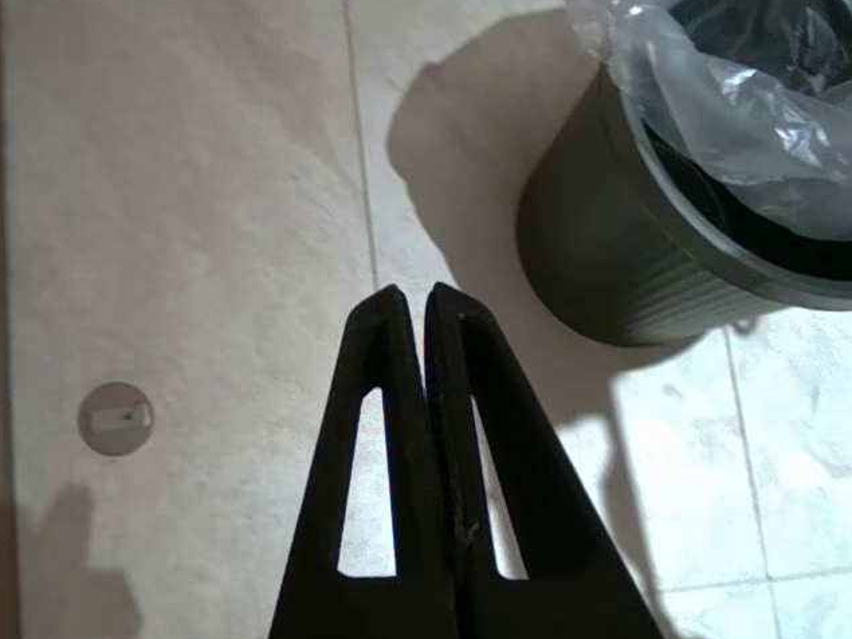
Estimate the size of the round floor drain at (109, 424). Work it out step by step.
True span ≈ 5.8 cm
Edge pixels: (89, 445), (142, 393)
Span in pixels = sqrt((142 - 89)^2 + (445 - 393)^2) = 74 px
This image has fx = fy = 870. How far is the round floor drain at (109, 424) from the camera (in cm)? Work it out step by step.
Distance from the camera = focal length * true span / span in pixels = 870 * 5.8 / 74 = 68.2 cm
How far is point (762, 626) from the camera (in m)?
0.712
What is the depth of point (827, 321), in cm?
76.9
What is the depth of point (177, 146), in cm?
75.3
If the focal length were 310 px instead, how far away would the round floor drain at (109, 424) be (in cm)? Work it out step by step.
Distance from the camera = focal length * true span / span in pixels = 310 * 5.8 / 74 = 24.3 cm
